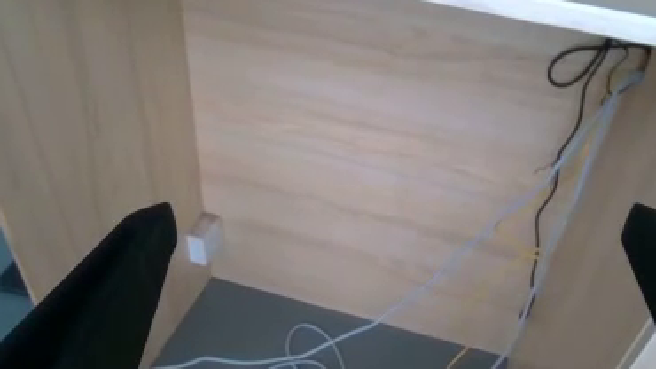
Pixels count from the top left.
1. Q: distance between the surface at <486, 304> and the surface at <320, 231>? Use meters. Answer in JSON.
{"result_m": 0.375}
2. Report the depth value at the surface at <486, 304>. Use meters. Answer in JSON.
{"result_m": 1.169}
3. the camera and the surface at <371, 66> less than 0.42 meters apart? Answer in JSON.
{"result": false}
